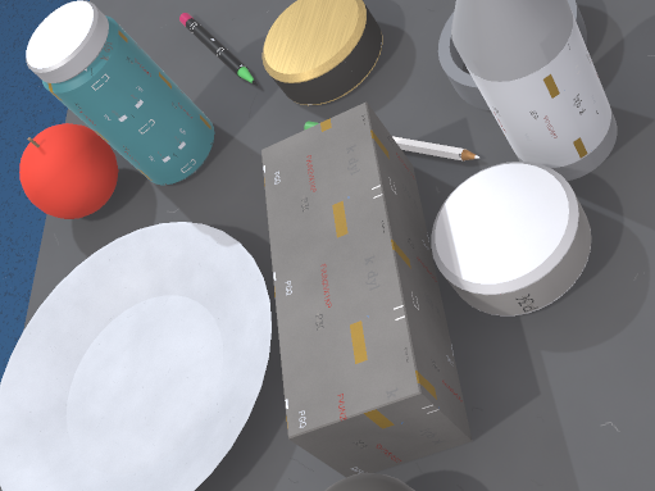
Q: distance camera the bottle located at (527, 55)
Roughly is fine. Spell it out.
A: Forty-seven centimetres
Q: What's the depth to the box located at (358, 300)? Roughly is fine. Spell it out.
A: Forty-nine centimetres
Q: What's the range from the camera to the can located at (512, 239)? Roughly is fine. Spell it out.
A: Fifty-one centimetres
Q: Is the spot at (337, 336) more in the foreground than the spot at (186, 337)? Answer yes or no.
A: Yes
Q: does the camera sit more than 80 centimetres from the spot at (387, 423)
Answer yes or no.
A: No
Q: distance from camera to the spot at (17, 164)? Roughly is fine. Spell it out.
A: Two hundred twenty-two centimetres
